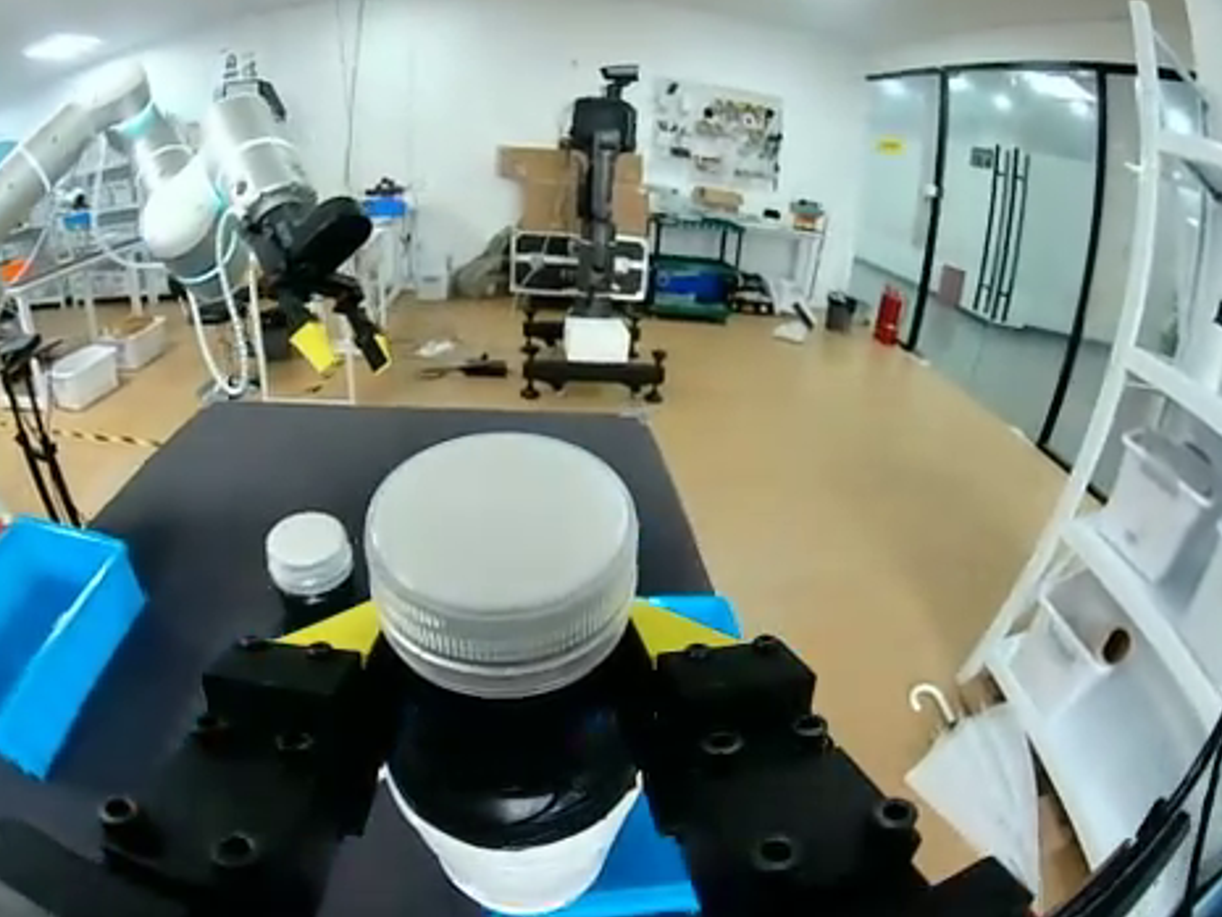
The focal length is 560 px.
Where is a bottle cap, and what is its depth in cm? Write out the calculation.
Location: (503, 534)
Opposite edges: (369, 566), (634, 566)
Apparent size = 634 - 369 = 265 px
Actual size ≈ 3.9 cm
Depth = focal length * actual size / apparent size = 560 * 3.9 / 265 = 8.2 cm
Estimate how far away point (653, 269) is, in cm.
392.4
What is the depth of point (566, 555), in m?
0.076
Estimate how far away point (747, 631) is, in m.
1.365
